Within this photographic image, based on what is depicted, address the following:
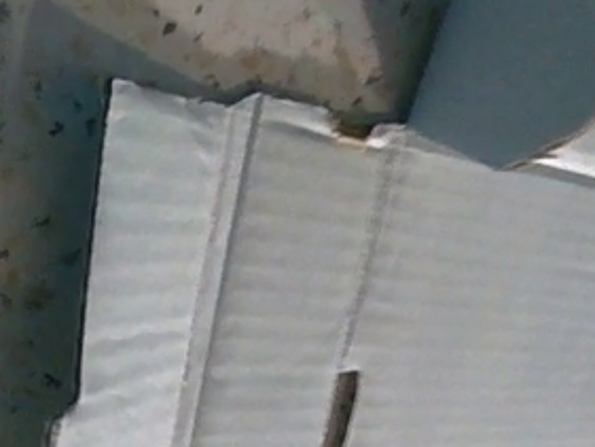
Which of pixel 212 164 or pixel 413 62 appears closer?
pixel 212 164

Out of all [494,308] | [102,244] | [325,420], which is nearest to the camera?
[102,244]

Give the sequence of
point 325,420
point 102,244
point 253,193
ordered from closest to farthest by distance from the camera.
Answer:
point 102,244, point 253,193, point 325,420

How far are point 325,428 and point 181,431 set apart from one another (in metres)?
0.032

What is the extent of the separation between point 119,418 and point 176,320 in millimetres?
19

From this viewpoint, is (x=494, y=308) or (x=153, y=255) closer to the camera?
(x=153, y=255)

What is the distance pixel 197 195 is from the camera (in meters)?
0.130

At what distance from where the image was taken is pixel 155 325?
12.7cm

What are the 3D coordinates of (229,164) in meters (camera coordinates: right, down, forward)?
(-0.011, -0.009, 0.133)

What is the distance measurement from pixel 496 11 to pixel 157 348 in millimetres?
76

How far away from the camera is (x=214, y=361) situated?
0.138m

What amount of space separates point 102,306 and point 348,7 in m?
0.064

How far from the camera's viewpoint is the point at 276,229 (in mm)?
141

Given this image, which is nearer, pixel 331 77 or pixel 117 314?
pixel 117 314

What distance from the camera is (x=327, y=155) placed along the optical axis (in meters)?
0.145

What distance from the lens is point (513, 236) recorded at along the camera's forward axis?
179 mm

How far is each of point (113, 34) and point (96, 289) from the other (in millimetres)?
36

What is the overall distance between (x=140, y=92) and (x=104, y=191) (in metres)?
0.015

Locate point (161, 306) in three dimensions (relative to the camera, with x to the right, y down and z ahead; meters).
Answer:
(-0.021, 0.013, 0.128)

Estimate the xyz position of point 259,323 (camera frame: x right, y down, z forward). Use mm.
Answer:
(-7, 17, 143)

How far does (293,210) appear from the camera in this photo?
0.467ft

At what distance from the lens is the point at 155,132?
0.402ft

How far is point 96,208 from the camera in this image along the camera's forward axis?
11.4 centimetres
